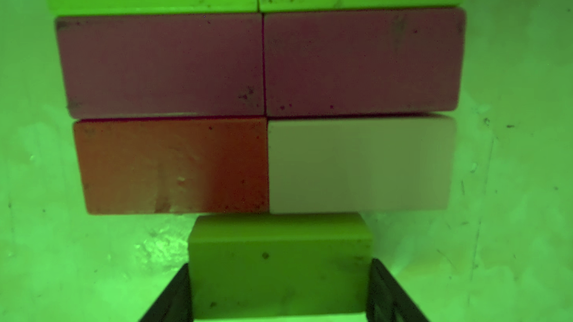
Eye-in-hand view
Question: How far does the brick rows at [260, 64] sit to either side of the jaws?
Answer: Left by 0.004 meters

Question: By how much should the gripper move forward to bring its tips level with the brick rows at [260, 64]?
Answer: About 0.016 meters

